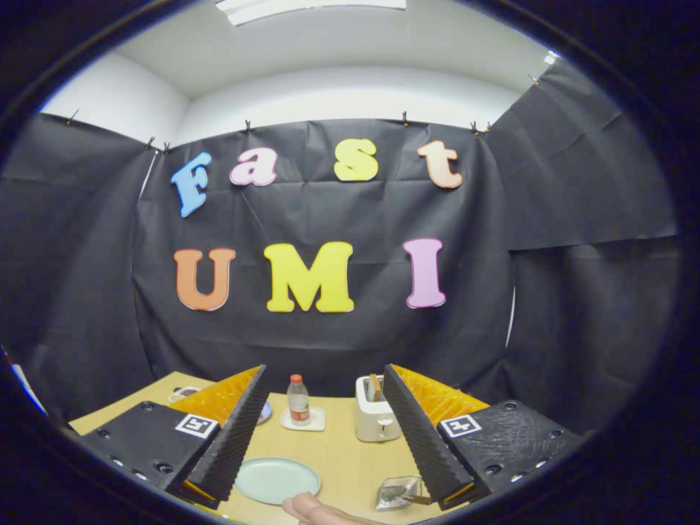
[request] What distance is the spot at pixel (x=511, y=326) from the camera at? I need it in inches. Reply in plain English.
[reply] Measured from the camera, the spot at pixel (x=511, y=326) is 31.2 in away.
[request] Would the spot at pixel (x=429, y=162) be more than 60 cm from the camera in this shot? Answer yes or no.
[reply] Yes.
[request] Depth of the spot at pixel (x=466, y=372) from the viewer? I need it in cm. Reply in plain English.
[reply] Seen from the camera, the spot at pixel (x=466, y=372) lies at a depth of 81.0 cm.
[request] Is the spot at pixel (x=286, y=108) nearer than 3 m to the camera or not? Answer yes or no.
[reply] Yes.
